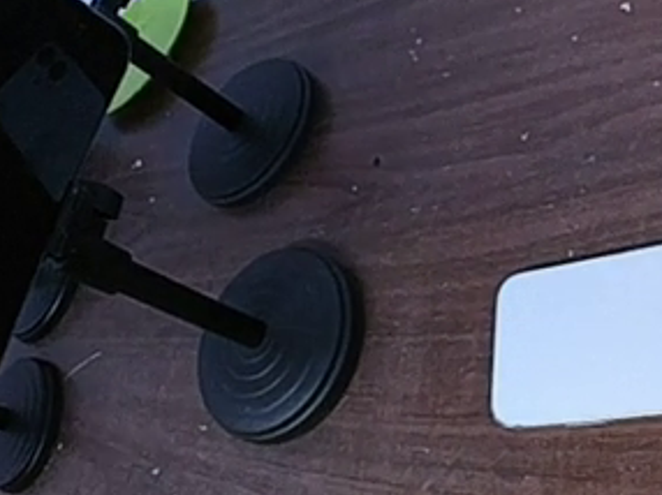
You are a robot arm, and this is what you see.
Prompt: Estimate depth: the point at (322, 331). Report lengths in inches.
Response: 15.7 in

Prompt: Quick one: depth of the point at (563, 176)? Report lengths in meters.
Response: 0.358 m

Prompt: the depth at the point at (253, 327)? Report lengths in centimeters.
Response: 41.3 cm

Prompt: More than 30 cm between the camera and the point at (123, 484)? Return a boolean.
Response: true

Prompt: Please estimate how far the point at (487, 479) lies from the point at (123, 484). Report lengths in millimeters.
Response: 259 mm

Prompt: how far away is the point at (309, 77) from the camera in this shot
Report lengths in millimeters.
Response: 505 mm

